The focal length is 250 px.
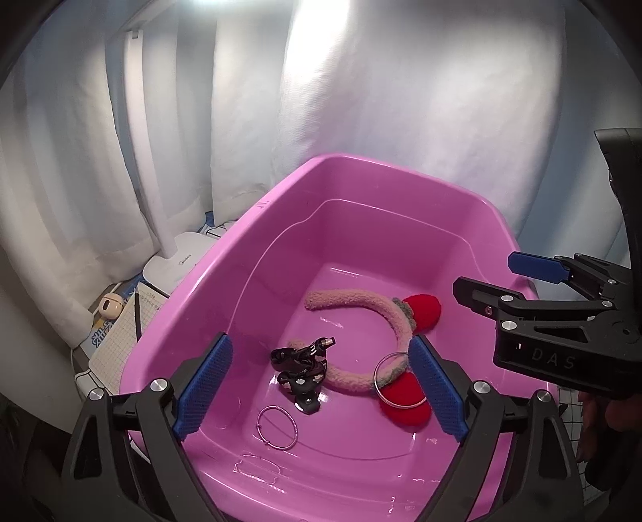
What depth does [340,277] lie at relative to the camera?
15.40 inches

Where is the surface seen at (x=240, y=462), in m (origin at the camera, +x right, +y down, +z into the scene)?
(-0.049, 0.118, 0.110)

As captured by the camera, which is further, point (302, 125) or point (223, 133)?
point (223, 133)

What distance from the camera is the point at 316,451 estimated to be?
21.2cm

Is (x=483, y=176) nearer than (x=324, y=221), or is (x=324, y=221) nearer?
(x=483, y=176)

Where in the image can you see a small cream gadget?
(108, 306)

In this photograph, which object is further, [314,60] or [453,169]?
[453,169]

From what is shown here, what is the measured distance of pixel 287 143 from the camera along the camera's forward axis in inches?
10.33

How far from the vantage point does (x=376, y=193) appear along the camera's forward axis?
315mm

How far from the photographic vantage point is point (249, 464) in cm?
11.2

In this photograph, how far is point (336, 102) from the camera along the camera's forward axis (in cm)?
24.2

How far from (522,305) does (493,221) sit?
198 millimetres

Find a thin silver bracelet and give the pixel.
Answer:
(277, 427)

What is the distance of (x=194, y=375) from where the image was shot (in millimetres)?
75

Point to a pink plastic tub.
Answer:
(277,192)

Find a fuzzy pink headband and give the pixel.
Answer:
[384,309]

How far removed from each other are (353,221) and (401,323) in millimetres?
157

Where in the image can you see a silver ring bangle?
(395, 380)

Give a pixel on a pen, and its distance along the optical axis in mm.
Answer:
[138,317], 296 mm

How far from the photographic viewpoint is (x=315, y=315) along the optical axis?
0.339m

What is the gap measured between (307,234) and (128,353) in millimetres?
309

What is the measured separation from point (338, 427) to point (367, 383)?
6.2 cm

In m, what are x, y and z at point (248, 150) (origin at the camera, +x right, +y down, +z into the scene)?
(-0.123, -0.201, 0.378)
